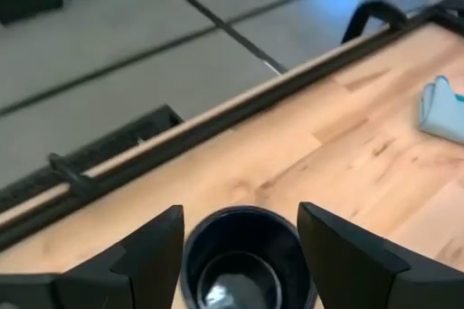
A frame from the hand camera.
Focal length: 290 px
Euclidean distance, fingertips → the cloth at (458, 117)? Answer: 45.0 cm
